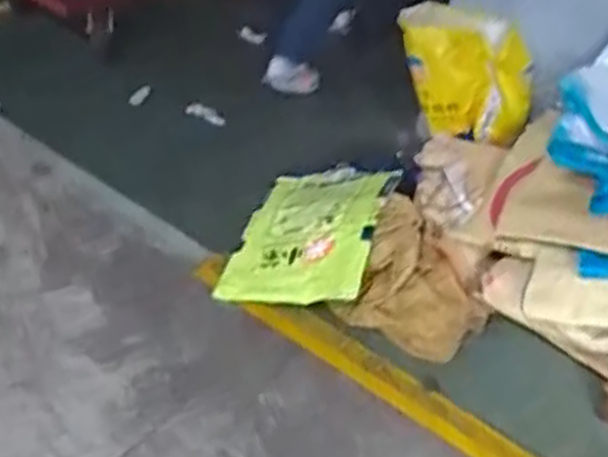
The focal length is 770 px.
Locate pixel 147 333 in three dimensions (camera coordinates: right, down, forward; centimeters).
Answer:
(-34.5, 23.0, 168.5)

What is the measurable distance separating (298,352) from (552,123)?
81.2 centimetres

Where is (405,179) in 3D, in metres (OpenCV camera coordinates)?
(0.262, -0.127, 1.965)

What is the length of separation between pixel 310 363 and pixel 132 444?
417 millimetres

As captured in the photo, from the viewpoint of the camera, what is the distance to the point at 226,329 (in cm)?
172.6

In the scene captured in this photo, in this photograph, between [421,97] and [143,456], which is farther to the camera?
[421,97]

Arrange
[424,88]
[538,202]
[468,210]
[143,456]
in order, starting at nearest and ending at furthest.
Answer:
[143,456] → [538,202] → [468,210] → [424,88]

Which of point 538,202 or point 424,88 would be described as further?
point 424,88

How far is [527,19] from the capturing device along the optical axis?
1936 millimetres

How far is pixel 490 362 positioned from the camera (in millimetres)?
1742

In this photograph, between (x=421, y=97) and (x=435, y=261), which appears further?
(x=421, y=97)

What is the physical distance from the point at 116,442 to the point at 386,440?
21.55 inches

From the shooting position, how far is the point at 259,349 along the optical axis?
1701 mm

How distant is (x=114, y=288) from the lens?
1.776 m

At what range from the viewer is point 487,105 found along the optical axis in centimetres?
202.9

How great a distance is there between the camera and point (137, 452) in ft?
4.826

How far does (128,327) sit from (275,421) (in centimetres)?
39.2

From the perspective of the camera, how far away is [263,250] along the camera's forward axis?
6.082 ft

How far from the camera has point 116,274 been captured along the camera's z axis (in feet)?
5.906

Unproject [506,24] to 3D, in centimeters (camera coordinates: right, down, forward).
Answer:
(52.6, -52.7, 198.5)

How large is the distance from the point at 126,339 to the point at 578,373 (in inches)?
39.28

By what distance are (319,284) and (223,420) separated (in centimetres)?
37.4

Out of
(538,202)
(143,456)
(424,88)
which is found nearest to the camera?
(143,456)
